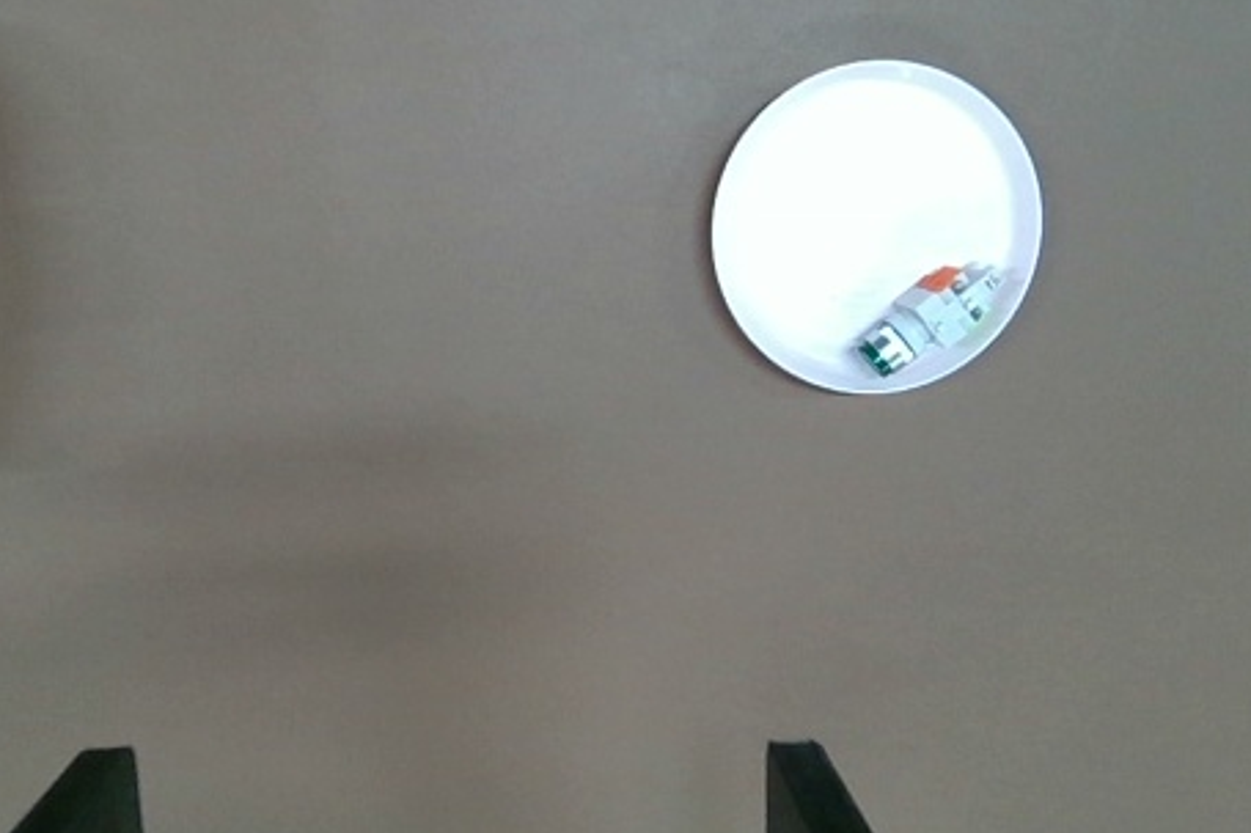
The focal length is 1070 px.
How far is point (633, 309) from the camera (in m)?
0.616
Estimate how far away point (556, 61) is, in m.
0.595
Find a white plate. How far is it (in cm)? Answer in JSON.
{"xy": [881, 174], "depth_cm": 59.8}
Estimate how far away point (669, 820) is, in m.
0.664
